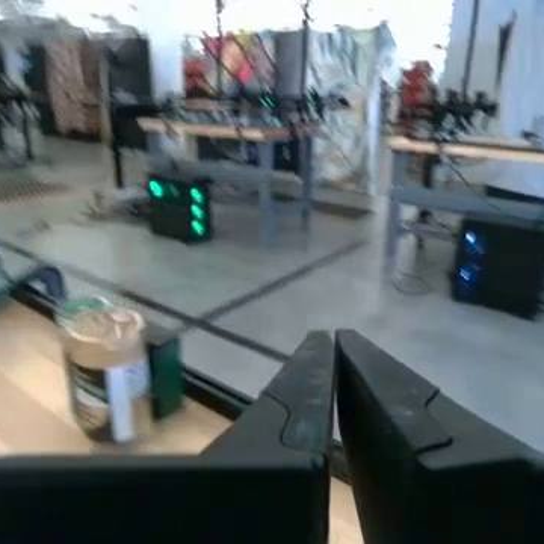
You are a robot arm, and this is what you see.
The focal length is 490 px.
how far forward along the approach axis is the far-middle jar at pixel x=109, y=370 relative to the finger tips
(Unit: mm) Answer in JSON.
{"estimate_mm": 237}
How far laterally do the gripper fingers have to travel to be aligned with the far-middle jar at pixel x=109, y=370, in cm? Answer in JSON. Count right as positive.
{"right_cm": -14.6}
